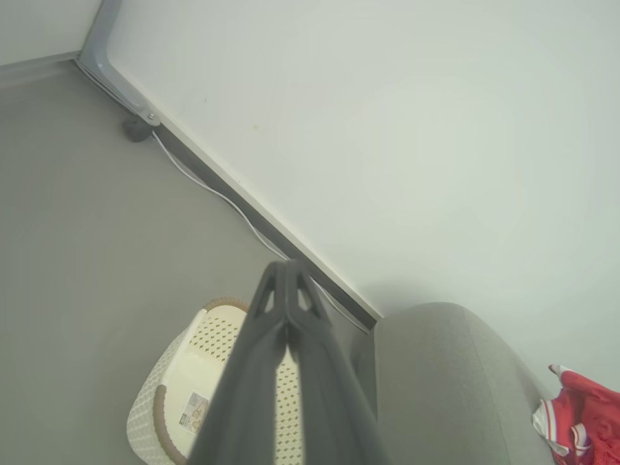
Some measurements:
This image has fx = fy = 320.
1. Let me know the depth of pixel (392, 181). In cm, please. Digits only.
76.3
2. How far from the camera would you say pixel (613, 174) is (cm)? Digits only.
66.3
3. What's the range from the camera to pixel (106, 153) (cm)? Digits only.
65.2
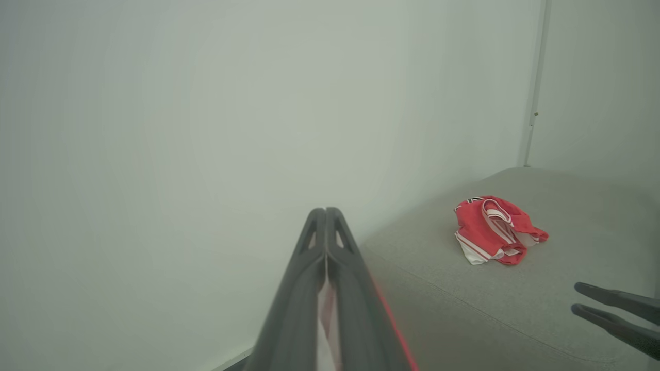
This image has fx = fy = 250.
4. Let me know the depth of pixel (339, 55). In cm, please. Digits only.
64.5
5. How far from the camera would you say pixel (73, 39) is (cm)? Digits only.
35.6
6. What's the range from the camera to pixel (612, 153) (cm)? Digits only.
127.0
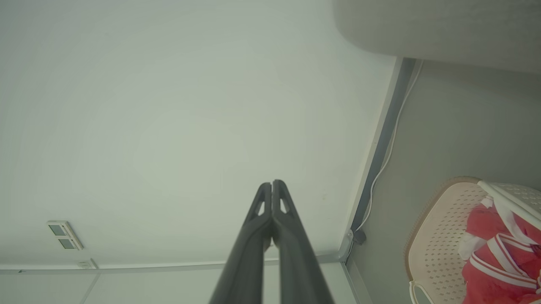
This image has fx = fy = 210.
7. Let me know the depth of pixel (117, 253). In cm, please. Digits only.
95.2
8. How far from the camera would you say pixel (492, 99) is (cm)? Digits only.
42.7
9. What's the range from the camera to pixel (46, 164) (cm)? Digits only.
69.9
